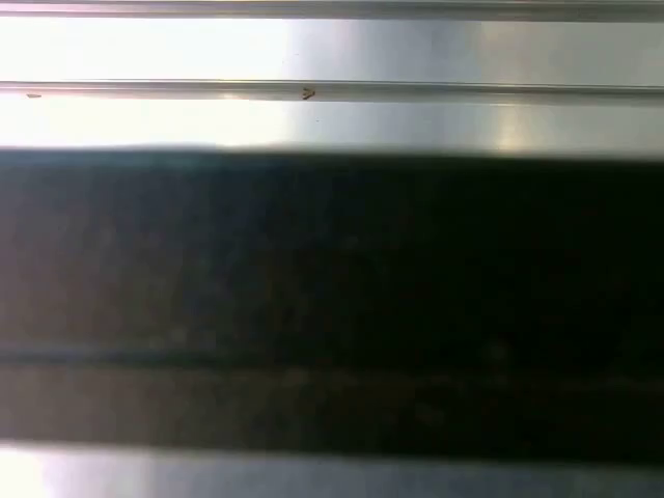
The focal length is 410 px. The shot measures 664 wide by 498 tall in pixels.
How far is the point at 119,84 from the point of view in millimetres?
198

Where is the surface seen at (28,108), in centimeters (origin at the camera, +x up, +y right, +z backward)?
(7.2, -14.9, -20.1)

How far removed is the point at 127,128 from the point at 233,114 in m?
0.05

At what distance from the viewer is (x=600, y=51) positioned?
7.42 inches

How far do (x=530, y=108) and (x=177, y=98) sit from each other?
169 mm

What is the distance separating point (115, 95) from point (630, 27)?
24.4cm

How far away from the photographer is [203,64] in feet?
0.64

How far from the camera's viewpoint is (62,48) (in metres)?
0.20

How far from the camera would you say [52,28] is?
7.76 inches

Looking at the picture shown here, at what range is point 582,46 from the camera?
18.9 cm

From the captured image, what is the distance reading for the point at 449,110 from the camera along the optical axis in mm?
194

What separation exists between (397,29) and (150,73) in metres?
0.12

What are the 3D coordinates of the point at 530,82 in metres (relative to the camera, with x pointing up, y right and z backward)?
(0.080, 0.094, -0.191)

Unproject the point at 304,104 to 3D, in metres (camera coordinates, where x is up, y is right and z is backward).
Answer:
(0.072, -0.012, -0.197)

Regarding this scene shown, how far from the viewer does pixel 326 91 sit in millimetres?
197

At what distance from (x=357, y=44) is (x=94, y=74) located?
128 mm

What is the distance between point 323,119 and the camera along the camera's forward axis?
0.647 feet

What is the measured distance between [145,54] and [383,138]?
121 millimetres
